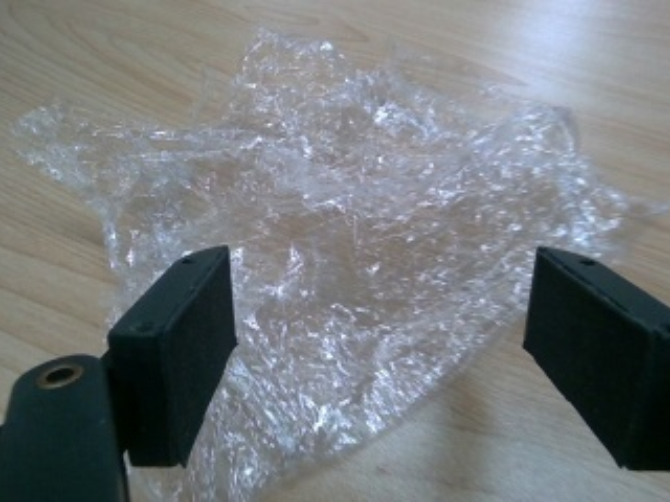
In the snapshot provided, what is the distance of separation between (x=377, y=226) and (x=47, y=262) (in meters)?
0.098

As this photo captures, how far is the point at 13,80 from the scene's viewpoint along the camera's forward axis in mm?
176

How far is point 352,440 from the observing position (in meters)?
0.110

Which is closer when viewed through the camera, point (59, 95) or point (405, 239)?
point (405, 239)

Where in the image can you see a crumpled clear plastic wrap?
[338,239]

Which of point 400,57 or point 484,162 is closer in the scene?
point 484,162

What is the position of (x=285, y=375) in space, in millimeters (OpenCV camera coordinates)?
(-12, 31, 115)

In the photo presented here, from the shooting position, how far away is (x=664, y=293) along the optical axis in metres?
0.139

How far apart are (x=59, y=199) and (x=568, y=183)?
6.47 inches

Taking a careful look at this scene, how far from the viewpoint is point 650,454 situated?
0.069m

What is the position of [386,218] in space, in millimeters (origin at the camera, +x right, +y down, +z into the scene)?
(15, -10, 136)

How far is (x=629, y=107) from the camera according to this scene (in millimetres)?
185

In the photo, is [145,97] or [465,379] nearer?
[465,379]

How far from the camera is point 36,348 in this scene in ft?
0.396

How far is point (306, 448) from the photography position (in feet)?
0.355

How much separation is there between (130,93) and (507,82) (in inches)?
5.96

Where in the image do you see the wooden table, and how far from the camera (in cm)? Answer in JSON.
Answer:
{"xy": [26, 346], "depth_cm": 12.1}

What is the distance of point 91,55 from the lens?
18.6 centimetres

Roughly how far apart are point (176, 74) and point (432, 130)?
104mm
